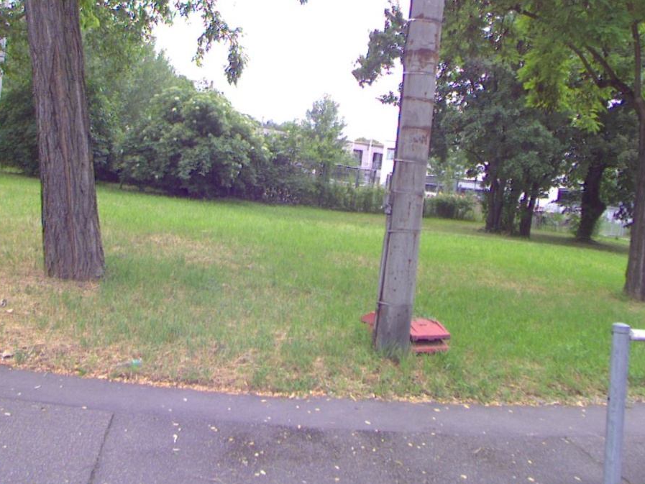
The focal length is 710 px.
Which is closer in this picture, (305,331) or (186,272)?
(305,331)

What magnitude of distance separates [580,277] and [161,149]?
14.4 meters

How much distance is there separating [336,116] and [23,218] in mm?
60788

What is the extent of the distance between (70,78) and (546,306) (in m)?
6.42

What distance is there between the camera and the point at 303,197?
29181mm

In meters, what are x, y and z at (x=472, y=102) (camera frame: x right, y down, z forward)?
(5.01, -4.54, 24.44)

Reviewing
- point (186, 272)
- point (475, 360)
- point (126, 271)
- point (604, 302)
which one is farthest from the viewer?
point (604, 302)

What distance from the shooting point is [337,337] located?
628 cm

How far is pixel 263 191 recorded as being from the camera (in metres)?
27.9

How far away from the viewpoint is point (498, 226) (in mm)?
30395

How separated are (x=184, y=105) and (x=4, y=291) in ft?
61.7

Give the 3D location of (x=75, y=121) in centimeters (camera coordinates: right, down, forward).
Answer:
(-241, -113, 666)

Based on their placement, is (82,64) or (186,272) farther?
(186,272)

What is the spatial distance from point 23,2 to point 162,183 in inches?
824

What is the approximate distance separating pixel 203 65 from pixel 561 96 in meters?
7.37

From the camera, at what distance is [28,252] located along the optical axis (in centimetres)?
821

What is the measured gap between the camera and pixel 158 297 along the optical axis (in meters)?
6.62

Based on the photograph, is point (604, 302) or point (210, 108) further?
point (210, 108)

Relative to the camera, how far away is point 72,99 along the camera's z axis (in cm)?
660

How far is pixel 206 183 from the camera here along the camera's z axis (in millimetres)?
24346

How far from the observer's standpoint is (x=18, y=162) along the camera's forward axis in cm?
2626

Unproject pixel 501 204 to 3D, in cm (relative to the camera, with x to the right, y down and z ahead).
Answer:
(725, -150, 3004)

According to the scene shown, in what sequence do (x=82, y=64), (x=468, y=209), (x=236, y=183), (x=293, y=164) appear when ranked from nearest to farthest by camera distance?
(x=82, y=64), (x=236, y=183), (x=293, y=164), (x=468, y=209)
